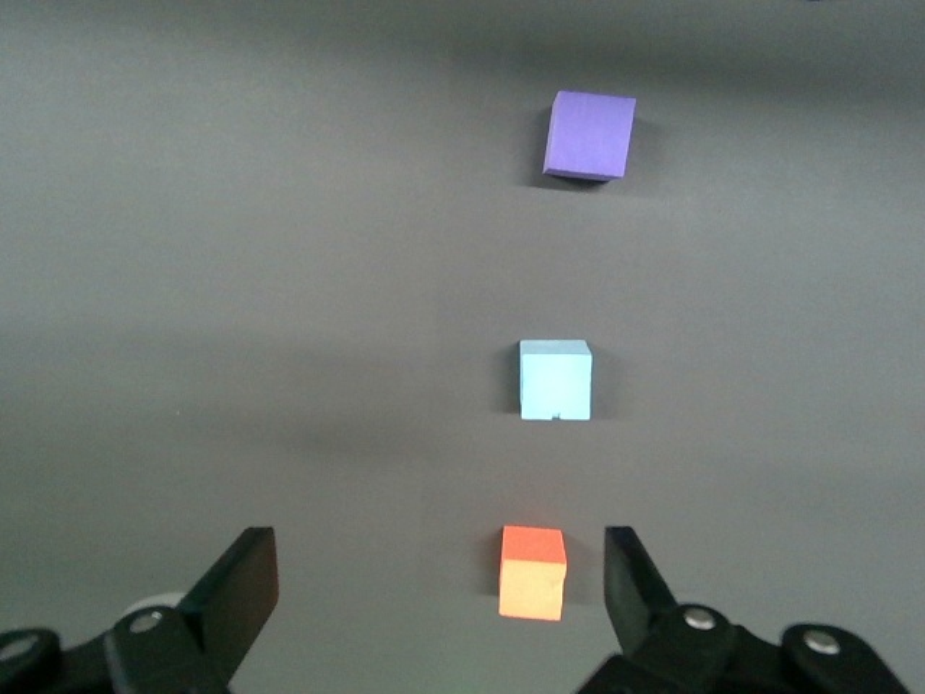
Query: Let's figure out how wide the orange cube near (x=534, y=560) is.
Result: 6.2 cm
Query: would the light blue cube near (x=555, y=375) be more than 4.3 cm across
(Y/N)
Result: Y
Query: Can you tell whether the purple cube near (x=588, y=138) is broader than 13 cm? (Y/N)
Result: N
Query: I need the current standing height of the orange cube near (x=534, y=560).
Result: 6.1 cm
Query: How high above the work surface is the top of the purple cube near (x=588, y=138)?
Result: 5.8 cm
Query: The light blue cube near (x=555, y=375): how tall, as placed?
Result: 5.7 cm
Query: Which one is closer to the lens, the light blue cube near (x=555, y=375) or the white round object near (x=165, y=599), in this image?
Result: the light blue cube
